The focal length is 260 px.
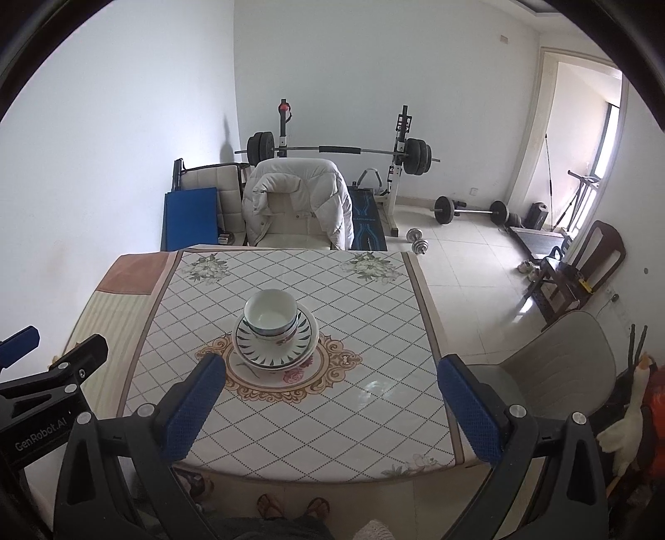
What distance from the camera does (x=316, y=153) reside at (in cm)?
202.0

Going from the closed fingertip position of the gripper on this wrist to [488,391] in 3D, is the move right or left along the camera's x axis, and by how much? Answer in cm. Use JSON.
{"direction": "right", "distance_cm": 6.2}

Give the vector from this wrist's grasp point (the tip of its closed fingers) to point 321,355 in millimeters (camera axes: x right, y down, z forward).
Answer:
(-22, 132, 450)

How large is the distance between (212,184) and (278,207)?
0.401 metres

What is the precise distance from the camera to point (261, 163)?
116.2 centimetres

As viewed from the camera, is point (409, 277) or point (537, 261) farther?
point (537, 261)

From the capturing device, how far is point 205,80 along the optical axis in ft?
3.855

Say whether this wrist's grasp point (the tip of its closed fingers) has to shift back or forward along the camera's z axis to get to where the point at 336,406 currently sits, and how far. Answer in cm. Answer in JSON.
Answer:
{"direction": "forward", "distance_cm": 36.5}

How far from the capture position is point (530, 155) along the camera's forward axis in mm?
1859

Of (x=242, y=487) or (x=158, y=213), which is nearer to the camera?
(x=242, y=487)

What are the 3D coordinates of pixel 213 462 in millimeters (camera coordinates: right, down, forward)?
(-234, 362, 381)

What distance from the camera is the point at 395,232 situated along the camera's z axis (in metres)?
2.107

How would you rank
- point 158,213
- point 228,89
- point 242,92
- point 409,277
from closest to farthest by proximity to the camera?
1. point 409,277
2. point 158,213
3. point 228,89
4. point 242,92

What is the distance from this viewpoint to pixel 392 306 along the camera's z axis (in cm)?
68.7

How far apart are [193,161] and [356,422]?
1633 mm

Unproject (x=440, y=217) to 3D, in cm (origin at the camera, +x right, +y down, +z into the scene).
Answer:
(107.1, -62.8, 227.7)

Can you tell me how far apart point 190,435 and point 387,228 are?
7.342ft

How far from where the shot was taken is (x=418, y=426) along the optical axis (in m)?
0.456

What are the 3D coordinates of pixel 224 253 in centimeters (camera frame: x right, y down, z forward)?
(-35.9, -9.7, 81.9)

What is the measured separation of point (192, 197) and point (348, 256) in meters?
0.924

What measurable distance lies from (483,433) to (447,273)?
194.8cm

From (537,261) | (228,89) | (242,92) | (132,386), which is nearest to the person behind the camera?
(132,386)

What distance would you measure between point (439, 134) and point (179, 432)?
103.23 inches

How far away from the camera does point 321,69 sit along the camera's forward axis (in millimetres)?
1602

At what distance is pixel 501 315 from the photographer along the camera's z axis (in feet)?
5.093

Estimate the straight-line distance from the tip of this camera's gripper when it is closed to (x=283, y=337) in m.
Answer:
0.401

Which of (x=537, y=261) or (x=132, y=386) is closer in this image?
(x=132, y=386)
